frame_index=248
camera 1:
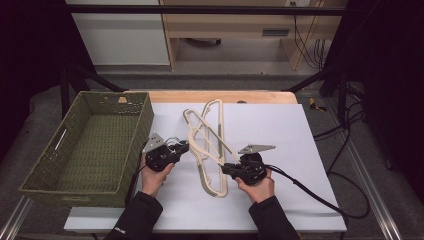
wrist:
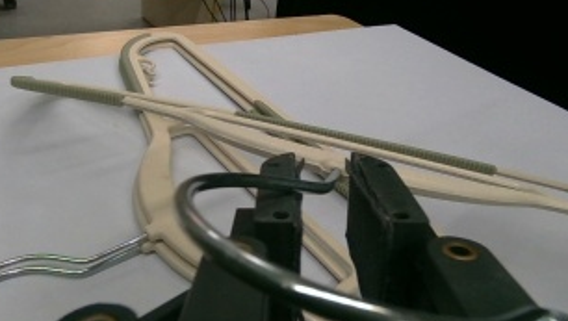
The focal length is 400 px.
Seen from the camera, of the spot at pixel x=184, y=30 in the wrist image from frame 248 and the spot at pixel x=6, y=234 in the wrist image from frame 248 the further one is the spot at pixel x=184, y=30 in the wrist image from frame 248.
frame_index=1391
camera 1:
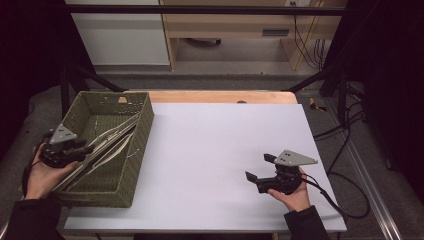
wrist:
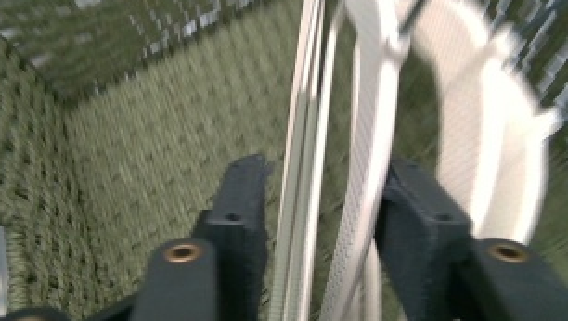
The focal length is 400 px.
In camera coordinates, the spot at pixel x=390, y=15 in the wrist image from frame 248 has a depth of 1.17 m.
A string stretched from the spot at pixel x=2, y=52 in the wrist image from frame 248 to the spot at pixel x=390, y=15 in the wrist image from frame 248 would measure 1.05 m.
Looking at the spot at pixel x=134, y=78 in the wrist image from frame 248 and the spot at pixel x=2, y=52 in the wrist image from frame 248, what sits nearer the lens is the spot at pixel x=134, y=78 in the wrist image from frame 248.
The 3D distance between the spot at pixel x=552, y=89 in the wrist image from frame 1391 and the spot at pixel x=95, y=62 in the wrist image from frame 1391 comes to 0.29 m.
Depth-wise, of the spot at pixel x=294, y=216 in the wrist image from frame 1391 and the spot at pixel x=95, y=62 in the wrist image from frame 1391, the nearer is the spot at pixel x=294, y=216 in the wrist image from frame 1391.
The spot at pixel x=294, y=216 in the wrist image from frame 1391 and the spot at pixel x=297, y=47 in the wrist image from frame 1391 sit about 0.13 m from each other.
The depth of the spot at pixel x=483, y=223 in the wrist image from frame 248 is 0.26 m.
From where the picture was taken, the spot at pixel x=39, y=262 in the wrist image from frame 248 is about 0.17 m away.
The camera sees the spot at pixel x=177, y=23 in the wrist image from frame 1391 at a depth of 0.30 m.
